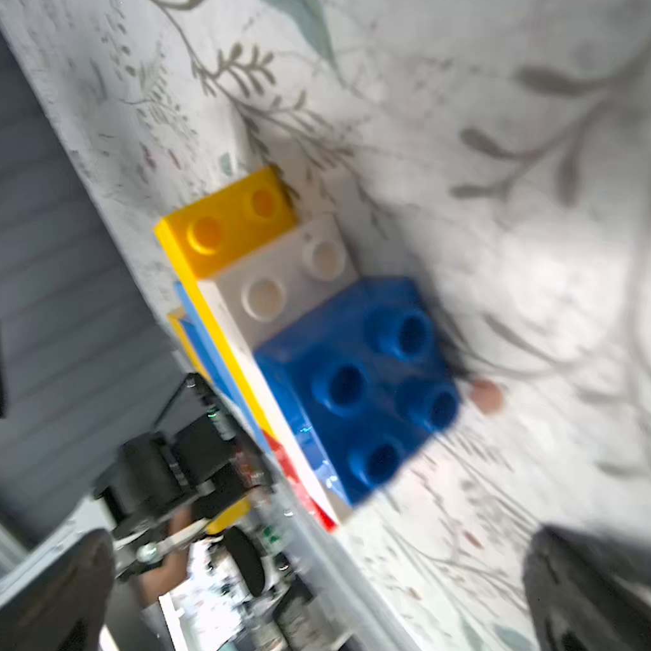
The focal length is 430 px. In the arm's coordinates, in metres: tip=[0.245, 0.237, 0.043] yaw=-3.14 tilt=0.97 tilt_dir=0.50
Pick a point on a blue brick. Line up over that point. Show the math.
Blue brick: at (353, 368)
Where the gripper would land: (448, 443)
Offset right in the picture ~ -0.014 m
Offset up in the picture ~ 0.037 m
Picture right, in the arm's axes = (cos(yaw), sin(yaw)) = (cos(-3.14), sin(-3.14)) = (-1.000, -0.002)
Picture up, in the arm's axes = (-sin(yaw), cos(yaw)) = (0.002, -1.000)
Move = offset right * picture right + offset up * picture up = -0.014 * (-1.000, -0.002) + 0.037 * (0.002, -1.000) = (0.014, -0.037) m
New position = tip + move = (0.245, 0.237) + (0.014, -0.037) = (0.259, 0.200) m
Distance to move = sqrt(0.014**2 + (-0.037)**2) = 0.040 m
Already lined up (within 0.02 m)? 0.040 >= 0.02, so no
